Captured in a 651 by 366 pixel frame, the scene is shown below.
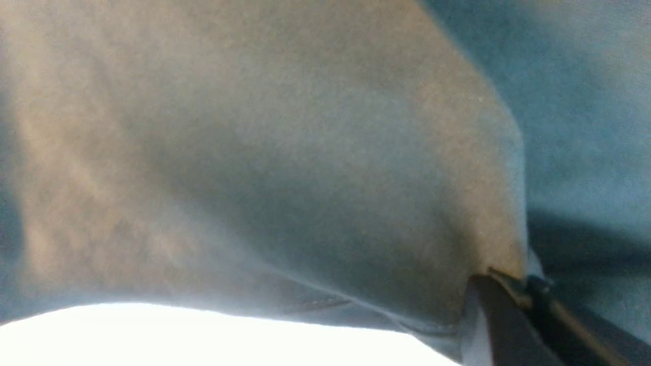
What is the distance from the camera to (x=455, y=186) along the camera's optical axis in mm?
121

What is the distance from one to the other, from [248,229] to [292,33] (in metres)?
0.059

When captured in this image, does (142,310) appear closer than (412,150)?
No

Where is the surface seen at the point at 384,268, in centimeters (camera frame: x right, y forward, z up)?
(1.7, 13.3, -2.3)

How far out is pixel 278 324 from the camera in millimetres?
165

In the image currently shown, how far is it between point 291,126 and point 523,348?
0.077m

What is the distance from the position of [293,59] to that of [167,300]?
0.097 metres

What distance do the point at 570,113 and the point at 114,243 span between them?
14.4cm

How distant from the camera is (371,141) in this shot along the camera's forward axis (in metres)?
0.125

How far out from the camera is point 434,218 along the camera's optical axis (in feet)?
0.410

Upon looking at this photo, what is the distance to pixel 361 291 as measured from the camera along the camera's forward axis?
13.7cm

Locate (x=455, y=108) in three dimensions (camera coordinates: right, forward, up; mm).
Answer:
(33, 118, 20)

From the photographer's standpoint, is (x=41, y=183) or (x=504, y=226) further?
(x=41, y=183)

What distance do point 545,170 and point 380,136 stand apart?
4.3 centimetres

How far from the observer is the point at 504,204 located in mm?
117

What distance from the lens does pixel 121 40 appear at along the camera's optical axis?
0.129 meters

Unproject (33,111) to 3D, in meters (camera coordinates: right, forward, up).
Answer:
(-0.090, 0.143, 0.024)

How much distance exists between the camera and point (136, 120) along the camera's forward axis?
0.137 meters

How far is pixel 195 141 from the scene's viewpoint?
0.134 meters

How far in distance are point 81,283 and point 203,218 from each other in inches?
2.36
